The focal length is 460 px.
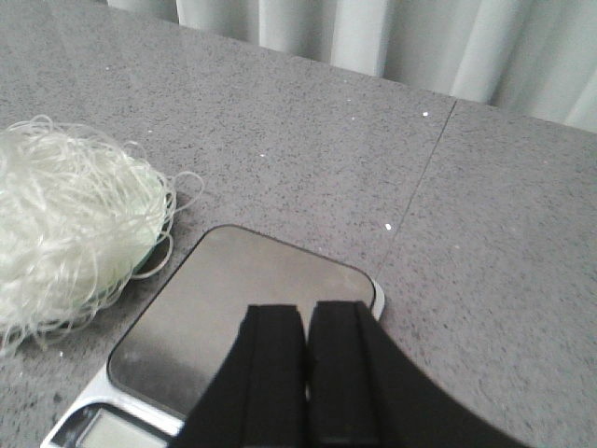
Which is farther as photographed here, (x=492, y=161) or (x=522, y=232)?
(x=492, y=161)

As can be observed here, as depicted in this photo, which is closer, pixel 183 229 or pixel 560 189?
pixel 183 229

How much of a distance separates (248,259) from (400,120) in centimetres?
28.5

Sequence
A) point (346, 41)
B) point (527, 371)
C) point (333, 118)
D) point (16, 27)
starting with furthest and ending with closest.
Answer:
1. point (16, 27)
2. point (346, 41)
3. point (333, 118)
4. point (527, 371)

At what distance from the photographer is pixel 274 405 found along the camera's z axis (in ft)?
0.247

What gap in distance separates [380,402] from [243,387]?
0.023 meters

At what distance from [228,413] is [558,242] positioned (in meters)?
0.416

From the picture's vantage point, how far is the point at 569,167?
0.483 metres

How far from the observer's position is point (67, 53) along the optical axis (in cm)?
59.4

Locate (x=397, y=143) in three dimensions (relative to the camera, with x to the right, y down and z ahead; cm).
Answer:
(11.1, -7.6, 50.0)

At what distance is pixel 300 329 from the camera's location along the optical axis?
0.099 m

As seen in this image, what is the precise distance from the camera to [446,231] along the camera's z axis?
0.414 m

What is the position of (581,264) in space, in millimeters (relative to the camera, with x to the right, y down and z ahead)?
(243, 44, 394)

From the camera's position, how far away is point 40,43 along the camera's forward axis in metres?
0.607

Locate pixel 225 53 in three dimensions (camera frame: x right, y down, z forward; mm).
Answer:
(-94, -212, 615)

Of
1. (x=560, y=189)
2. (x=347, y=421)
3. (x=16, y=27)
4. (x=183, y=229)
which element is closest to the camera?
(x=347, y=421)

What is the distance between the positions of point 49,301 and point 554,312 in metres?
0.365

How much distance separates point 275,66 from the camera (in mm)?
599

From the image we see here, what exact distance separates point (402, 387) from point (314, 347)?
2.2cm

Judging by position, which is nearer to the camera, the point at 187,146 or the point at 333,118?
the point at 187,146

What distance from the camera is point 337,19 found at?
0.587m

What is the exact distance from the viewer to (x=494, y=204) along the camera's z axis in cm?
44.0

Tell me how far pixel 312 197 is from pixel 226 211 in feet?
0.269
